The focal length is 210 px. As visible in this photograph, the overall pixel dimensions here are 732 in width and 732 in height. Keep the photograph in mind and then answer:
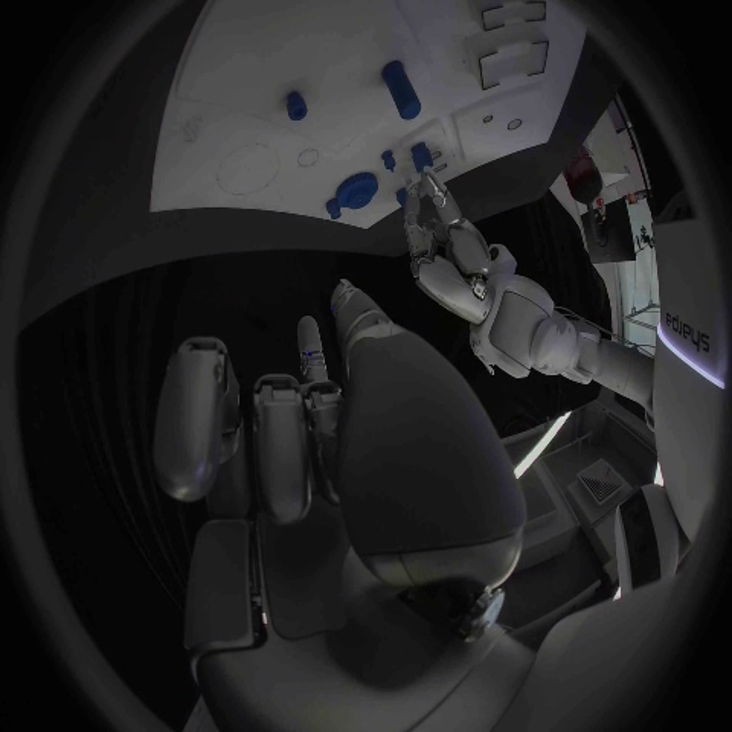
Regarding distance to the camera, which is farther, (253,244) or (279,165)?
(253,244)

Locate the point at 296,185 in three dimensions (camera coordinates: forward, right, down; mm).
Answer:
(199, -77, -171)

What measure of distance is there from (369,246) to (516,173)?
41.6cm

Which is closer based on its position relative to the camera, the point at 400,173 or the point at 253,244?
the point at 400,173

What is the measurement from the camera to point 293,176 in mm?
181

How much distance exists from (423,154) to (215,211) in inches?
9.49

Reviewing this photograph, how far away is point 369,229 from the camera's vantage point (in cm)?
44.0

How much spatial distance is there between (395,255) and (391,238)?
0.247 meters

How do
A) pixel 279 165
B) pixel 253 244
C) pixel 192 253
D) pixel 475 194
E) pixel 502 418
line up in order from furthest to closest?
pixel 502 418, pixel 475 194, pixel 253 244, pixel 192 253, pixel 279 165

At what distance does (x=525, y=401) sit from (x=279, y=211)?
1.456 metres

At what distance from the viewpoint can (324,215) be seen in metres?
0.295

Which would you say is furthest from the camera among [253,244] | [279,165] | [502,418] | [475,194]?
[502,418]

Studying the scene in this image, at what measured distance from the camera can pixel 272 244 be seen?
1.054 ft

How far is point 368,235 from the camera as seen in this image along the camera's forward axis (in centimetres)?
47.7

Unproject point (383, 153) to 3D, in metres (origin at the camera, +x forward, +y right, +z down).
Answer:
(0.193, 0.026, -0.203)

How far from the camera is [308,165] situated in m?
0.175

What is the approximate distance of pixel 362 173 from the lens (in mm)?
221

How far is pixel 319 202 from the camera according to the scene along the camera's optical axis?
253 mm

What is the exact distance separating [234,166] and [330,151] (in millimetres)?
97

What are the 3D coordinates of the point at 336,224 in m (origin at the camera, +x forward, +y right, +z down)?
(0.355, -0.049, -0.216)

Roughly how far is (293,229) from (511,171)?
438mm

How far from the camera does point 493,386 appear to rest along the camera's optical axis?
3.370ft
